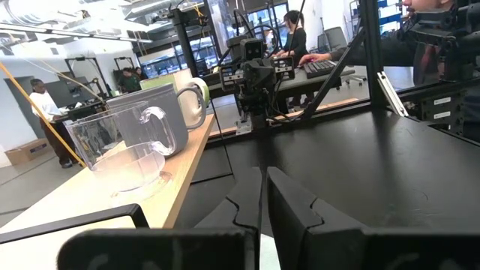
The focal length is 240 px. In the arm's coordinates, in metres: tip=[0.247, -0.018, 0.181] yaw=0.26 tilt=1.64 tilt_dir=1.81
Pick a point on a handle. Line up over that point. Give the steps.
Handle: pixel (154, 111)
Going straight down, the gripper lands: below the picture
Gap right in the picture ≈ -0.082 m
Gap up in the picture ≈ 0.112 m
Picture right, in the arm's axes = (cos(yaw), sin(yaw)) = (cos(0.26), sin(0.26)) = (0.966, 0.257)
Picture up, in the arm's axes = (-sin(yaw), cos(yaw)) = (-0.257, 0.966)
Move = gap right × picture right + gap up × picture up = -0.082 × (0.966, 0.257) + 0.112 × (-0.257, 0.966) = (-0.108, 0.087) m
New position = tip + move = (0.247, -0.018) + (-0.108, 0.087) = (0.139, 0.069) m
Length of the move = √((-0.108)² + 0.087²) = 0.139 m
Lined up already (within 0.02 m)? 0.139 ≥ 0.02, so no
